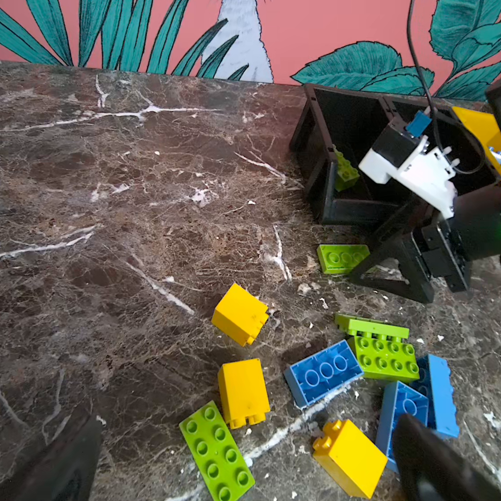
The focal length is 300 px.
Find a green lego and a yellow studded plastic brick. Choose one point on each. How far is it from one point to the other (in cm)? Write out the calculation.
Green lego: pixel (223, 467), depth ≈ 22.5 cm
Yellow studded plastic brick: pixel (348, 454), depth ≈ 22.9 cm
Offset across the image ≈ 9.5 cm
Depth offset = 22.9 - 22.5 = 0.4 cm
Straight-line distance = √(offset across the image² + depth offset²) = √(9.5² + 0.4²) = 9.5 cm
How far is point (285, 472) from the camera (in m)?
0.242
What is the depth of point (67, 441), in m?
0.079
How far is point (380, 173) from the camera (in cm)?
28.0
